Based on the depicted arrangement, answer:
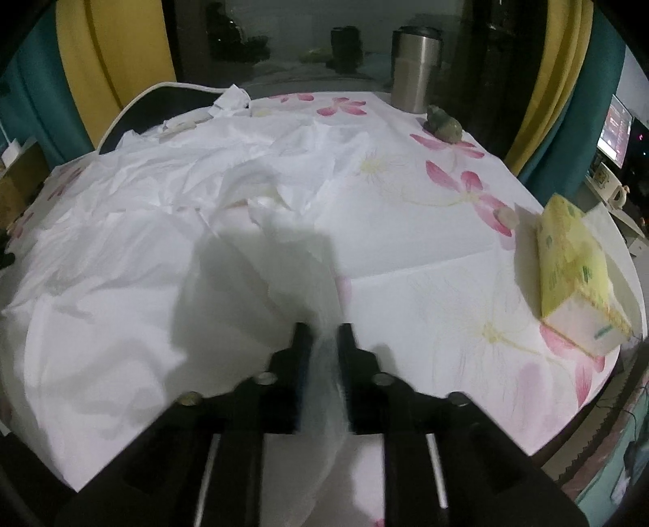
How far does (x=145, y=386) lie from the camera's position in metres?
0.093

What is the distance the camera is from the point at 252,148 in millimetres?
221

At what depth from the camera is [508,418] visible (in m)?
0.087

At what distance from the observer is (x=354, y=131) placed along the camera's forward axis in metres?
0.246

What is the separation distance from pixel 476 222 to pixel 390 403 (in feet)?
0.554

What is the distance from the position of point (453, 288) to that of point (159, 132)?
0.406 metres

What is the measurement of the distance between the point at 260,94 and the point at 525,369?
0.719 meters

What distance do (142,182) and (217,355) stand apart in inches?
8.21

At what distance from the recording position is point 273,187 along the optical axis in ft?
0.585

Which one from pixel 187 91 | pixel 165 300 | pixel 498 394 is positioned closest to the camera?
pixel 498 394

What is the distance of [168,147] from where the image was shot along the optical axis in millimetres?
241

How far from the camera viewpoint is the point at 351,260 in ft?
0.474

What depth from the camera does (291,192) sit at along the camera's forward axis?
0.175 m

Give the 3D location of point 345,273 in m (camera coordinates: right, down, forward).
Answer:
(0.014, 0.002, 0.139)

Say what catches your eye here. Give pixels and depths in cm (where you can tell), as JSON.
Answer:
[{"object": "yellow tissue pack", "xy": [576, 276]}, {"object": "white garment", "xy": [142, 284], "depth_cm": 12.9}, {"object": "steel tumbler", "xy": [416, 73], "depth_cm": 27.9}]

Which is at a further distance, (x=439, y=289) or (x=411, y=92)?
(x=411, y=92)

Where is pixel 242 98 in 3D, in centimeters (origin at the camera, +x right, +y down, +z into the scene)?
(-11.2, -24.5, 28.4)

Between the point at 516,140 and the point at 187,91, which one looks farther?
the point at 516,140
